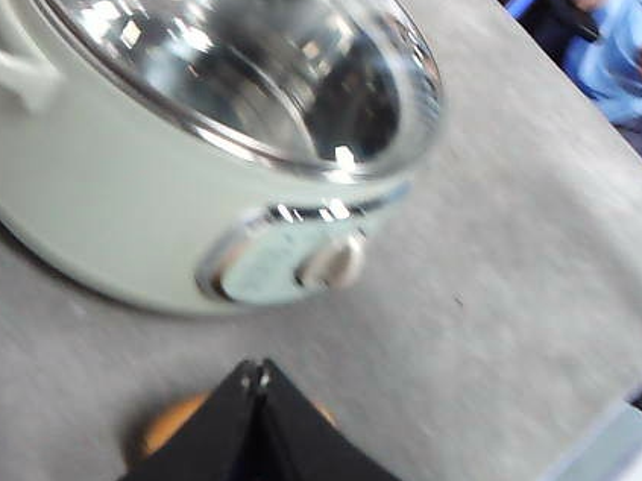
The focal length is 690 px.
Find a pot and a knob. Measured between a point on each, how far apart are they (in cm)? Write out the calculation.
Pot: at (108, 91), depth ≈ 26.0 cm
Knob: at (333, 266), depth ≈ 33.8 cm
Offset in the image plane ≈ 11.6 cm
Depth offset = 33.8 - 26.0 = 7.8 cm
Total distance = √(offset in the image plane² + depth offset²) = √(11.6² + 7.8²) = 14.0 cm
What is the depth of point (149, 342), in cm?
36.1
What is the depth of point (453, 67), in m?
0.748
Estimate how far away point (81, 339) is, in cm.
34.2
